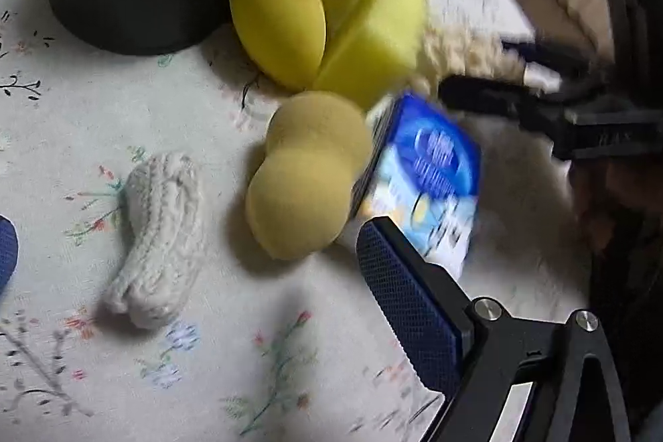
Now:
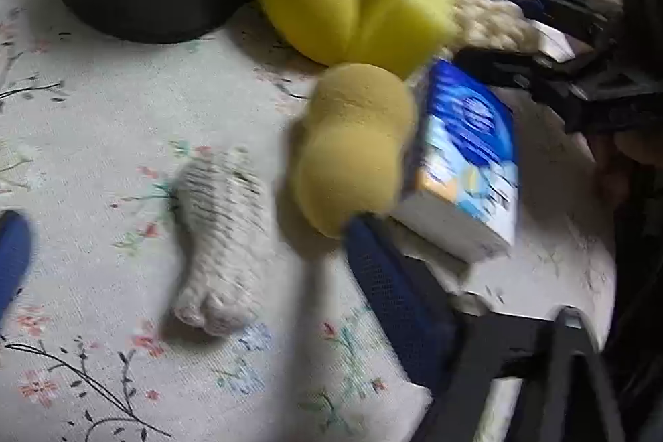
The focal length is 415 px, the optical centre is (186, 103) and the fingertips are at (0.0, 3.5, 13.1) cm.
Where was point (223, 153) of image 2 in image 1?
[166, 160]
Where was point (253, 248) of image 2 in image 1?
[178, 248]
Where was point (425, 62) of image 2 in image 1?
[392, 93]
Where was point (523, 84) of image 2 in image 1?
[511, 110]
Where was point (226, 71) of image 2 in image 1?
[193, 87]
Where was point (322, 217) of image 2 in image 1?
[268, 236]
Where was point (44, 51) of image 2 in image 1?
[27, 53]
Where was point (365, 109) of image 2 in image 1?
[322, 135]
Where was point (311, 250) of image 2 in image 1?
[255, 264]
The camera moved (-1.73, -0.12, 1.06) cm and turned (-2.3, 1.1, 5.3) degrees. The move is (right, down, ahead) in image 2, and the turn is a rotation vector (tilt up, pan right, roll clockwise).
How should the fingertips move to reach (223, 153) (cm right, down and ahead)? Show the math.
In image 1: (166, 160)
Lens distortion: small
With the camera's turn undone = (166, 160) rotated by (2.3, -1.1, -5.3) degrees = (163, 145)
Parallax in x = 163 - 223 = -60 px
Pixels from centre = 163 - 186 = -23 px
Depth = (focal length × move right - pixels from centre × move ahead) / parallax = (415 × (-1.73) - (-23) × 1.06) / (-60) = (-717.95 - (-24.38)) / (-60) = -693.57 / (-60) = 11.6 cm
Right of the camera = (x - centre x) × depth / focal length = (223 - 186) × 11.6 / 415 = 1.0 cm
Down from the camera = (y - centre y) × depth / focal length = (153 - 103) × 11.6 / 415 = 1.4 cm
From the fingertips = (right, down, depth) - fingertips = (1.0, 1.4, 11.6) - (0.0, 3.5, 13.1) = (1.0, -2.1, -1.5) cm
Would closing now pinch that exact spot? no
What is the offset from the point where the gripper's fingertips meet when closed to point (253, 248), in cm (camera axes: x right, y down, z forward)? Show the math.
In image 1: (178, 248)
Lens distortion: small
With the camera's turn undone = (178, 248) rotated by (2.3, -1.1, -5.3) degrees = (183, 230)
Parallax in x = 183 - 253 = -70 px
Pixels from centre = 183 - 186 = -3 px
Depth = (focal length × move right - pixels from centre × move ahead) / parallax = (415 × (-1.73) - (-3) × 1.06) / (-70) = (-717.95 - (-3.18)) / (-70) = -714.77 / (-70) = 10.2 cm
Right of the camera ≈ 1.7 cm
Down from the camera ≈ 3.8 cm
From the fingertips = (right, down, depth) - fingertips = (1.7, 3.8, 10.2) - (0.0, 3.5, 13.1) = (1.7, 0.3, -2.9) cm
Would closing now pinch that exact spot? maybe
